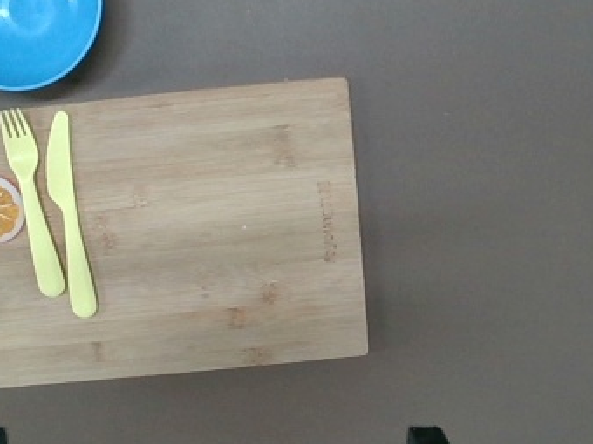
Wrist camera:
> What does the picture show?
It shows a yellow-green fork and knife and part of an orange-slice piece on a wooden board, with a blue dish nearby.
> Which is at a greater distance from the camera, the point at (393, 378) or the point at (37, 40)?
point at (393, 378)
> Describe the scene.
A wooden cutting board lies on a plain grey surface, with a light yellow-green fork and knife side by side on its left part. A round orange-slice piece is partly visible beside the fork at the left edge. Part of a blue dish shows in the top left corner.
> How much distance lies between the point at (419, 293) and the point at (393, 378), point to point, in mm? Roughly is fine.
81
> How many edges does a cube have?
A cube has 12 edges.
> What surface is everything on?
Everything rests on a plain, dark grey surface.
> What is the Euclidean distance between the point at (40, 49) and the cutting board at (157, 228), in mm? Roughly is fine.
174
